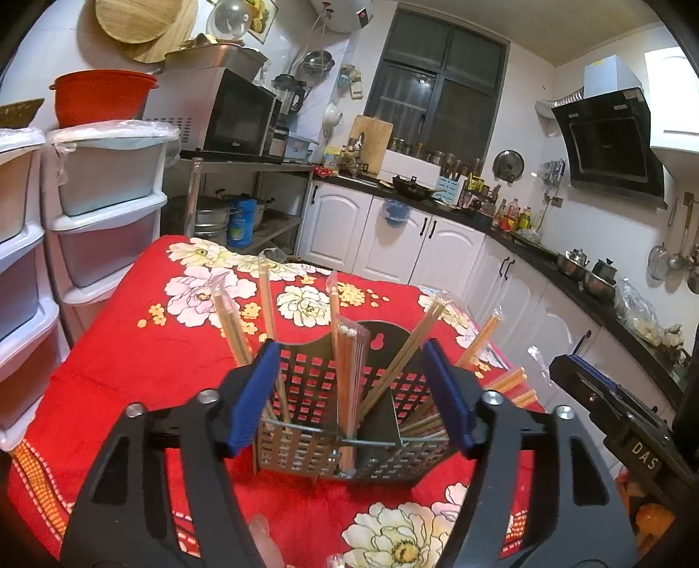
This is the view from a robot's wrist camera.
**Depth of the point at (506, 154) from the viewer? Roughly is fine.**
1.85 metres

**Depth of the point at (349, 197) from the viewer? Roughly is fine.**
1.71 metres

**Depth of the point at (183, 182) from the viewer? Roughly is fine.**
0.66 metres

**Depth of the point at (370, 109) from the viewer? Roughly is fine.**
2.01 metres

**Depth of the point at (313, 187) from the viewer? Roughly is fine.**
1.71 metres

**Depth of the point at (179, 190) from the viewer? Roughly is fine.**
0.70 metres

